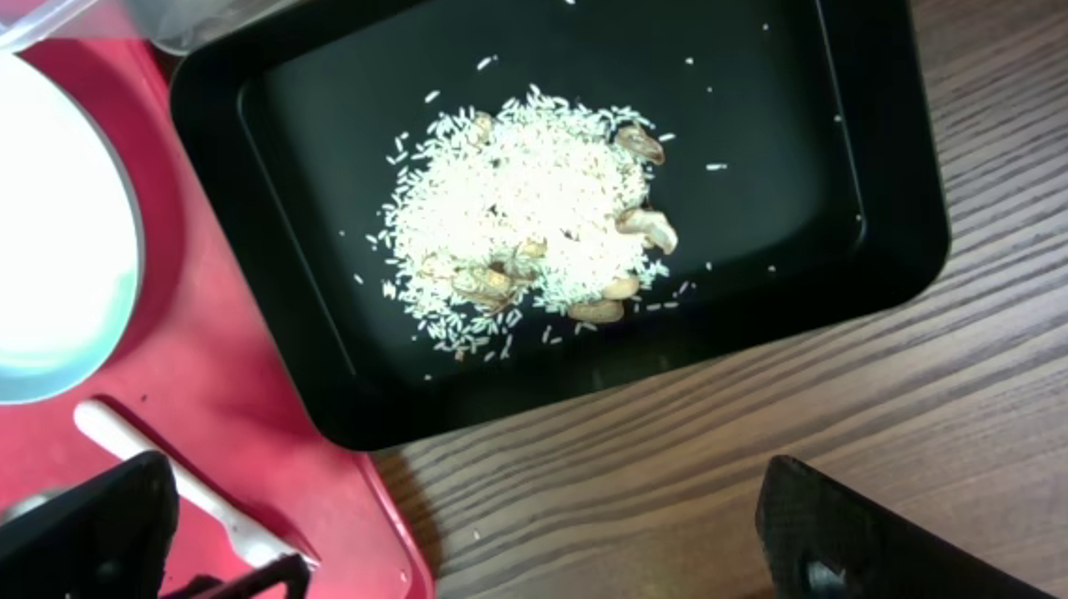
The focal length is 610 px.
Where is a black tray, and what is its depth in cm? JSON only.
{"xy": [298, 94], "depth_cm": 27.3}
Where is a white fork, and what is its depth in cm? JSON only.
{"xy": [250, 541], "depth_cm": 33.9}
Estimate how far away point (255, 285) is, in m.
0.263
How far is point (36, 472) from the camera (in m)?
0.347
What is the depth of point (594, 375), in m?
0.277
